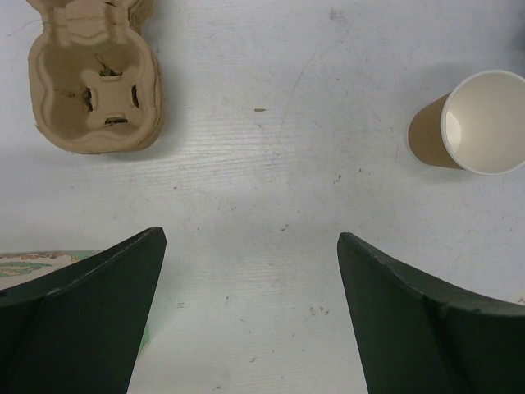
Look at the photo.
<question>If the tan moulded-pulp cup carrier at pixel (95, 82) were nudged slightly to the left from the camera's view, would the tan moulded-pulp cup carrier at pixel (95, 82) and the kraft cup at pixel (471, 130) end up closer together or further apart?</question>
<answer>Further apart.</answer>
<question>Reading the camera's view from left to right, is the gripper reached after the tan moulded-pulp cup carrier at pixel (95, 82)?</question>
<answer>Yes.</answer>
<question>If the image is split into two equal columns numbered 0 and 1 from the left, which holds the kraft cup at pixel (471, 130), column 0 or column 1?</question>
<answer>Column 1.</answer>
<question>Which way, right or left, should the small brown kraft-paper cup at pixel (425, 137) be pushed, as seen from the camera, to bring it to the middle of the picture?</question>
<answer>Left.</answer>
